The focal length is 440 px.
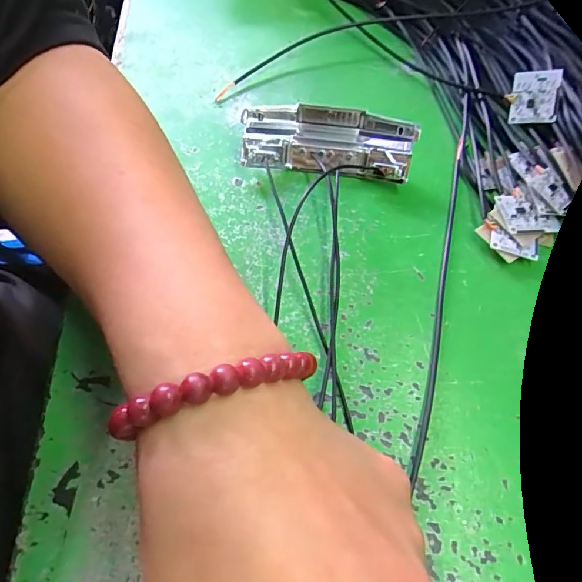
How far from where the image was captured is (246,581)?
0.104 metres

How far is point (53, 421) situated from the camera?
200mm

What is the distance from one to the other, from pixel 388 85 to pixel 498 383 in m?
0.215

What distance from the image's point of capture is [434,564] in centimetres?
17.2

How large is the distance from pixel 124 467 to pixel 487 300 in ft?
0.613

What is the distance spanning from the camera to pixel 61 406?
204 mm

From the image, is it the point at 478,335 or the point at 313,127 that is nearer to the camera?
the point at 478,335

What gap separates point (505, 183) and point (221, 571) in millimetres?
243

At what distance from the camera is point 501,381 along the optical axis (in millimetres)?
204

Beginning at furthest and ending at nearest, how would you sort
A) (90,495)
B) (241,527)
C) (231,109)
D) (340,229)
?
(231,109)
(340,229)
(90,495)
(241,527)

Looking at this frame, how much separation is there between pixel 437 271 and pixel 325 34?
0.198 metres

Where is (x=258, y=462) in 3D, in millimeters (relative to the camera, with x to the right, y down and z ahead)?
(-8, 43, 112)

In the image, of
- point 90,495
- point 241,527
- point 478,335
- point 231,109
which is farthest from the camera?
point 231,109

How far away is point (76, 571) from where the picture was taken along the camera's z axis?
172 mm

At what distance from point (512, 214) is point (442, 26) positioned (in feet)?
0.536

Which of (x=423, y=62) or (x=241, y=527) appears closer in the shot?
(x=241, y=527)

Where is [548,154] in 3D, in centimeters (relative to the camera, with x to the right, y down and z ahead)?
(15.0, -7.9, 25.8)

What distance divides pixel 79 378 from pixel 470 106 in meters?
0.275

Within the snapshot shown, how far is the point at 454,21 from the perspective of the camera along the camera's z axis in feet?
1.017

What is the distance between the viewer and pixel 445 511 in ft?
0.590

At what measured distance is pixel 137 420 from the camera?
0.372ft

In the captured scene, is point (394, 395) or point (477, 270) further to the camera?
point (477, 270)

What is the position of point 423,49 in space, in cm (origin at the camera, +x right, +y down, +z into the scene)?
(9.4, -17.1, 31.4)
